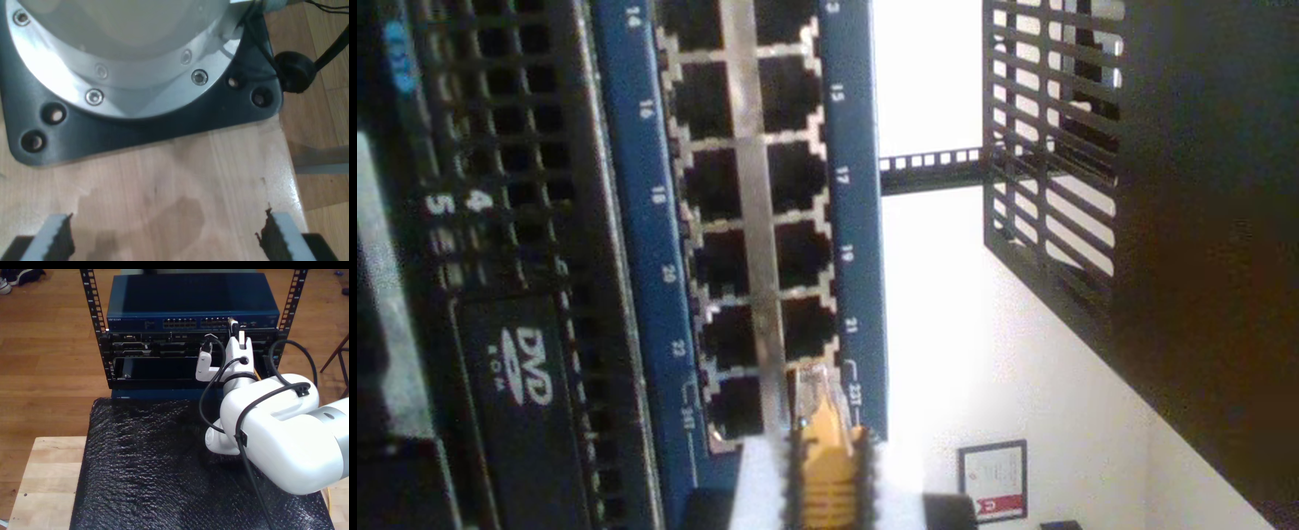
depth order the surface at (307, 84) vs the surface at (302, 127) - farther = surface at (302, 127)
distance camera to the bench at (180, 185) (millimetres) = 181
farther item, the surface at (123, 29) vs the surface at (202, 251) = surface at (202, 251)
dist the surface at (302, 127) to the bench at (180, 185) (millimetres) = 911
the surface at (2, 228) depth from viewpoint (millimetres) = 170
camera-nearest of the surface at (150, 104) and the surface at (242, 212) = surface at (150, 104)
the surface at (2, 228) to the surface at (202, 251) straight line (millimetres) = 104
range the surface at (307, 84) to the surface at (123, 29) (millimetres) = 142
